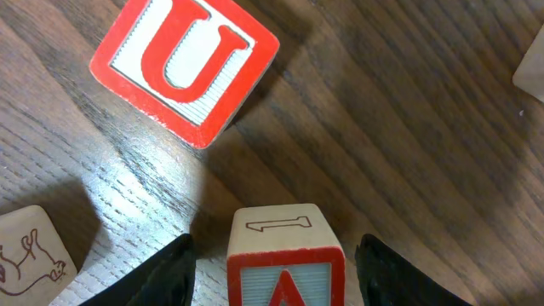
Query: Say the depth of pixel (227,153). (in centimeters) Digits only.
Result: 9.2
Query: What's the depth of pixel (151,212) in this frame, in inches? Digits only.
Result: 3.7
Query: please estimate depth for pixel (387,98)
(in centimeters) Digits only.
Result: 9.3
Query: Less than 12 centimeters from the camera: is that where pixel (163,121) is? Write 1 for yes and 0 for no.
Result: 1
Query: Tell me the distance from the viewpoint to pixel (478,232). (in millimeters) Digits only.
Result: 104
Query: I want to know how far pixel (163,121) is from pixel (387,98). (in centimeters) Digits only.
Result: 7.2
